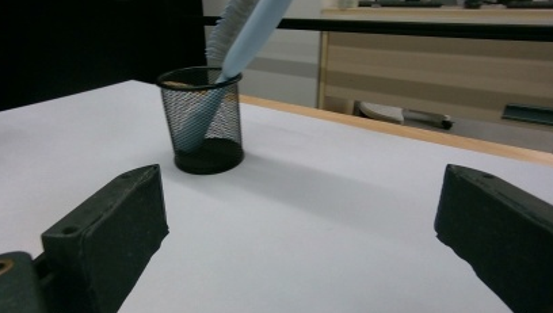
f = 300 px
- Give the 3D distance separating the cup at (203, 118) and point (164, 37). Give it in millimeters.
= 1450
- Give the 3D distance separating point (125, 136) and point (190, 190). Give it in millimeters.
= 184
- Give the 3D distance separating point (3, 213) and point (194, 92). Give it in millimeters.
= 202
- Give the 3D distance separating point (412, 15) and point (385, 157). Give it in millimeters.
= 1087
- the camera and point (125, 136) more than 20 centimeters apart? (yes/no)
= Yes.
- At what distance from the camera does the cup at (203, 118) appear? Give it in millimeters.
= 289
